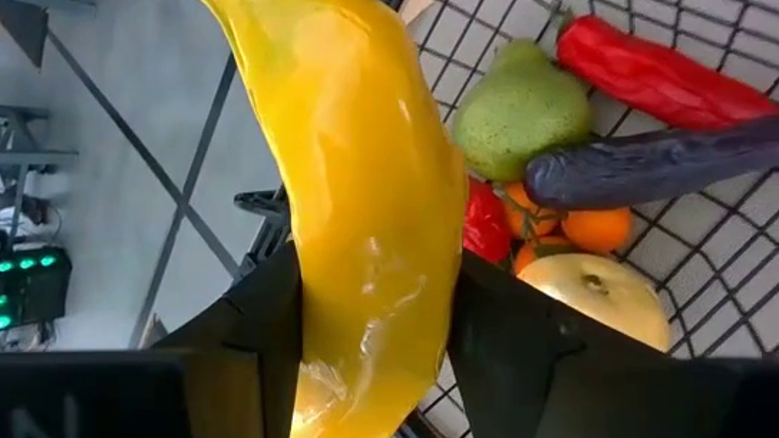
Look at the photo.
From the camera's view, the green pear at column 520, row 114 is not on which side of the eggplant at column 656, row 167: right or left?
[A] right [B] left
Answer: [A] right
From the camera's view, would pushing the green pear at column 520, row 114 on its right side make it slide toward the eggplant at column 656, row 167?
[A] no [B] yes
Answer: [A] no
